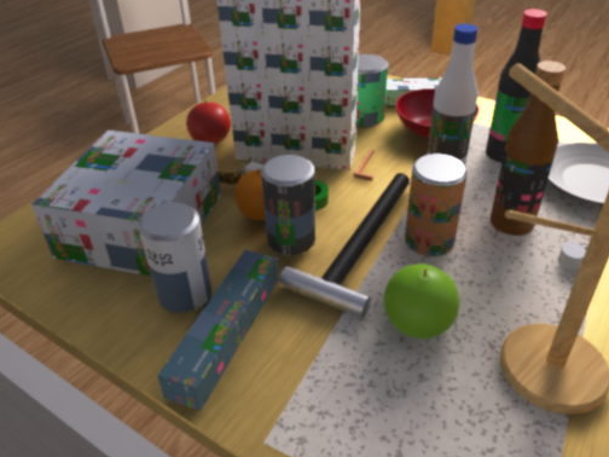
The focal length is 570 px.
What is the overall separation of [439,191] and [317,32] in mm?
284

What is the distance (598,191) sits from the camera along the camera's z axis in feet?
2.768

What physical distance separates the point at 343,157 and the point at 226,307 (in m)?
0.358

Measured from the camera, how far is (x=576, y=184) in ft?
2.818

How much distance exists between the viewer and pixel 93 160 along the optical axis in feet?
2.566

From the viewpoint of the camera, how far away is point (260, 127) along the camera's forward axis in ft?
2.935

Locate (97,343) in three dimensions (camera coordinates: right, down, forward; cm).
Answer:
(-23.7, 13.1, 65.6)

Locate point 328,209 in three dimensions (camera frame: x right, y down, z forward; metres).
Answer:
(0.034, -0.028, 0.835)

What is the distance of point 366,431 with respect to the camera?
0.565 metres

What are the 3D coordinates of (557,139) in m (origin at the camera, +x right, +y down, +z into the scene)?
(0.309, -0.109, 0.697)

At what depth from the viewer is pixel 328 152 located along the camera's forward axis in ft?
2.947

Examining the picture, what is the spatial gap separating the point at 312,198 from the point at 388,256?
130 mm

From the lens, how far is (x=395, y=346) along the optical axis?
0.642 m

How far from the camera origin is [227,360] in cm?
62.4

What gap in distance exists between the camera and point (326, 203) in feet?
2.761
